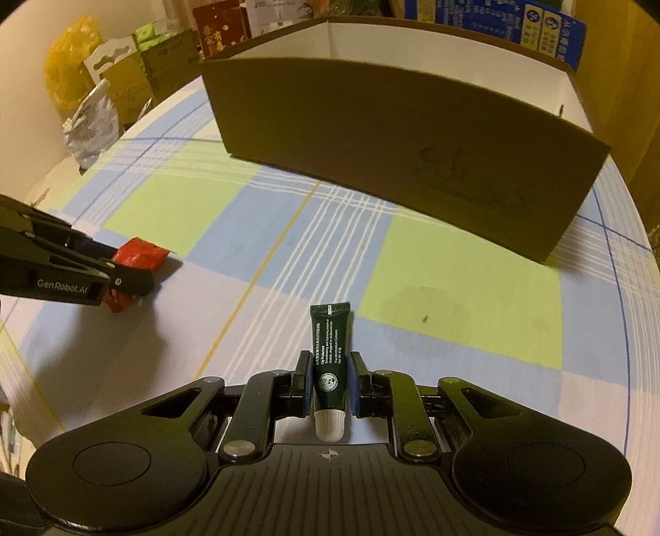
1. From the viewpoint of this shot, is the surface at (480, 217) under 0.1m away?
No.
2. Estimate the true distance between the surface at (531, 299) and the surface at (459, 352).
0.076m.
3. How far into the scene is the surface at (438, 354), counting from the camera?
0.176m.
4. How far does the camera sit from the surface at (459, 352)?
0.176m.
